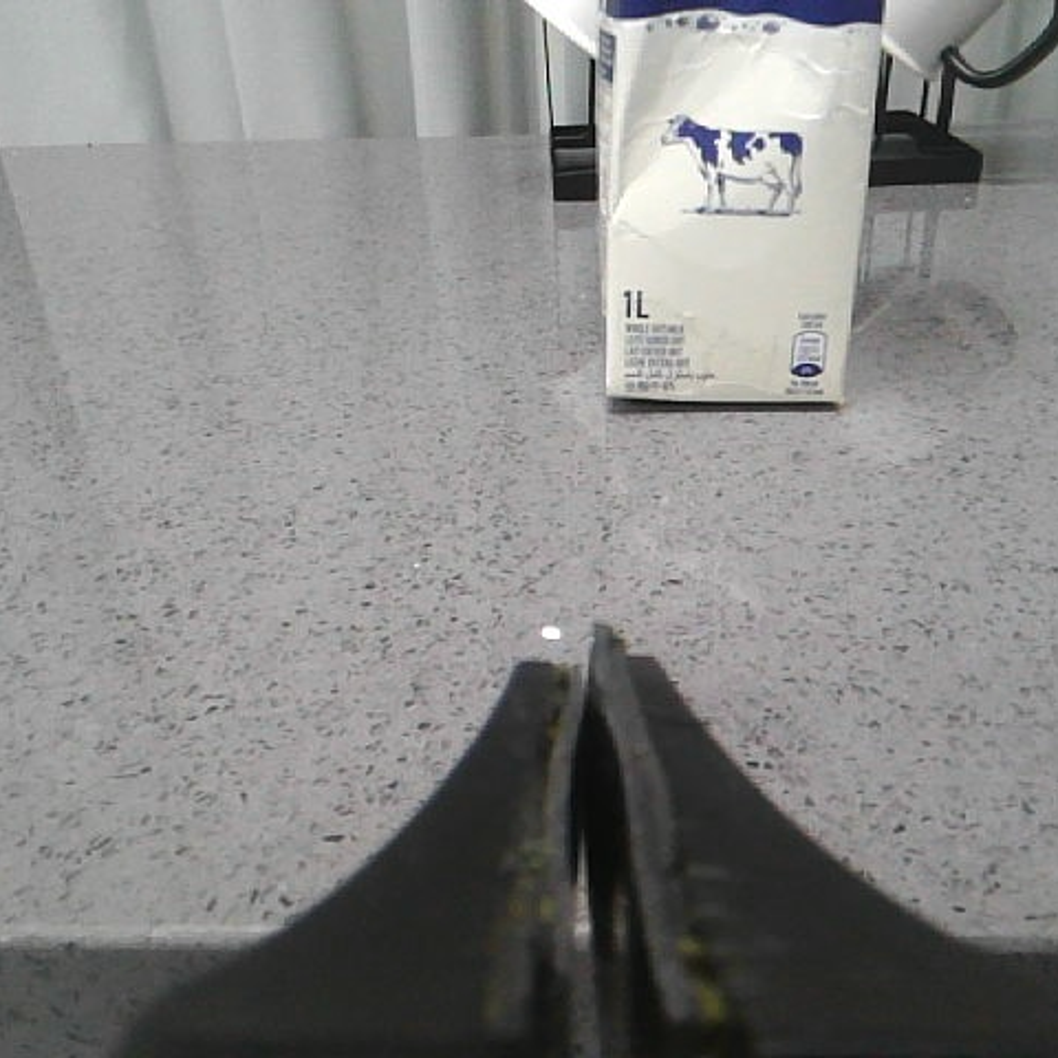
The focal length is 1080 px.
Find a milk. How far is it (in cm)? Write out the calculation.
Pixel: (732, 111)
Edges: (602, 198), (863, 201)
Apparent size = √((863 - 602)² + (201 - 198)²) = 261 px
Physical size ≈ 7.2 cm
Depth = focal length · physical size / apparent size = 1080 · 7.2 / 261 = 29.8 cm
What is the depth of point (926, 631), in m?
0.234
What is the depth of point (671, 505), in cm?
28.6
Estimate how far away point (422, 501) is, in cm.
29.3
